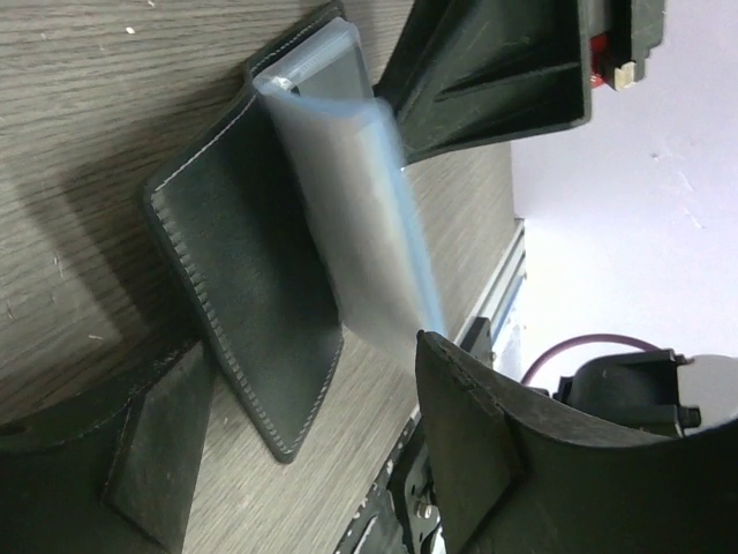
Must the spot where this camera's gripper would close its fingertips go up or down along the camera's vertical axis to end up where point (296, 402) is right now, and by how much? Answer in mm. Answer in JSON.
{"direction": "down", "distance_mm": 22}

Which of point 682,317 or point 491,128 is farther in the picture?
point 682,317

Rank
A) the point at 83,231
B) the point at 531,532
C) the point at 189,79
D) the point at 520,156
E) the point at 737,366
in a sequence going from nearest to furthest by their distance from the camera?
the point at 531,532 < the point at 83,231 < the point at 189,79 < the point at 737,366 < the point at 520,156

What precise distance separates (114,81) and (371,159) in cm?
6.8

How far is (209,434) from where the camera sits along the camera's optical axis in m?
0.156

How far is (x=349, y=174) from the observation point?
0.428 ft

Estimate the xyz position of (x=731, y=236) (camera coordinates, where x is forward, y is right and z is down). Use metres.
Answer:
(0.533, 0.363, -0.041)

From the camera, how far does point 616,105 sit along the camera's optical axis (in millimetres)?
512

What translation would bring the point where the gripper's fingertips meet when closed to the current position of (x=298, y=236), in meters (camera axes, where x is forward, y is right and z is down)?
(0.007, -0.006, -0.032)

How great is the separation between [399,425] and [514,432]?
0.231 metres

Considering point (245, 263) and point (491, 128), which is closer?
point (245, 263)

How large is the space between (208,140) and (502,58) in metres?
0.115

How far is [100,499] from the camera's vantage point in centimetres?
6.9

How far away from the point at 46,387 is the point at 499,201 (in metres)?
0.454

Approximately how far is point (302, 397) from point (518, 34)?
14.4 cm

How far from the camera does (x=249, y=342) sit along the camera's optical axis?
0.449 ft

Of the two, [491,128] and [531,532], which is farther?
[491,128]

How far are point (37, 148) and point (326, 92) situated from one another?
100 mm

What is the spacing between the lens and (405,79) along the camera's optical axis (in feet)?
0.655

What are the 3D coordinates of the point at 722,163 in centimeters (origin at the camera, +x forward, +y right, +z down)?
(50.6, 33.6, -10.9)

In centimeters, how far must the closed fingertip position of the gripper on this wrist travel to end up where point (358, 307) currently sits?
2.6

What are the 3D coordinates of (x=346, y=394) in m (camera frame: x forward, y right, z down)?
(0.238, -0.011, 0.056)

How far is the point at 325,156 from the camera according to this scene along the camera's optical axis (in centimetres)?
13.2

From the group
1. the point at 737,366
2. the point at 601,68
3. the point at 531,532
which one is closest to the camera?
the point at 531,532

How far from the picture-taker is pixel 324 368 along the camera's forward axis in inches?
6.87

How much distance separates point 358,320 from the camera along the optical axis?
17.5cm

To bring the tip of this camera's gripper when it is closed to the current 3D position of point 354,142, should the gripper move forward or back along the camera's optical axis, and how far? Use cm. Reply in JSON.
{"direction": "back", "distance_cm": 2.6}
